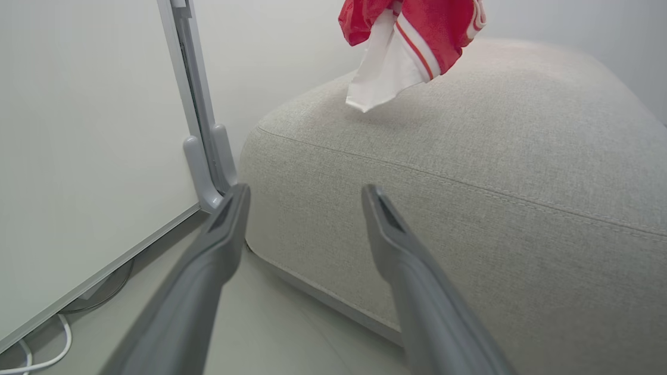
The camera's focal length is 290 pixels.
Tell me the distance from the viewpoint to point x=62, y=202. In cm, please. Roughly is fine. 42
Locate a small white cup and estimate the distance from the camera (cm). not in frame
